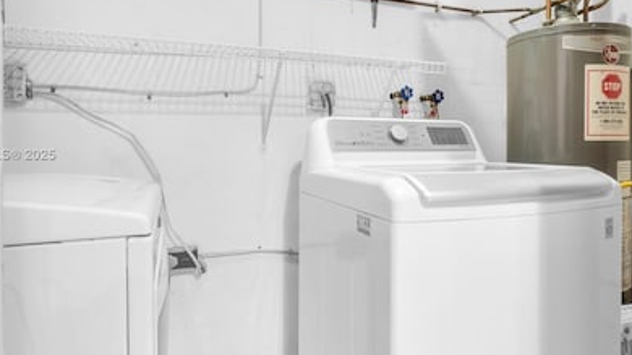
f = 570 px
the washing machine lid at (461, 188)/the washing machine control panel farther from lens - The washing machine control panel
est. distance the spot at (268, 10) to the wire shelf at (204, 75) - 0.4m
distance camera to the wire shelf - 2.3m
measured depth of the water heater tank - 2.3m
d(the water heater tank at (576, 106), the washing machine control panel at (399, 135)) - 0.7m
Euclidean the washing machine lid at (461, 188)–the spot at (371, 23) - 1.3m
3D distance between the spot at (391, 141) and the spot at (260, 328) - 1.0m
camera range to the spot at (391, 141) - 2.1m
